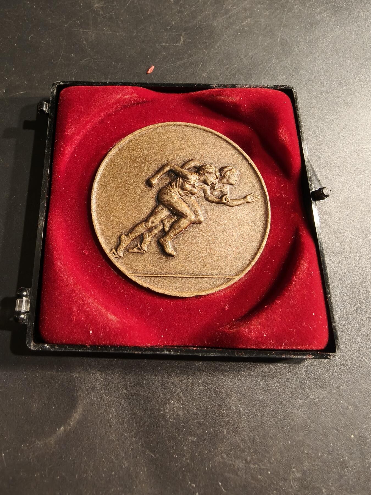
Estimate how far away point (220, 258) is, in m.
0.108
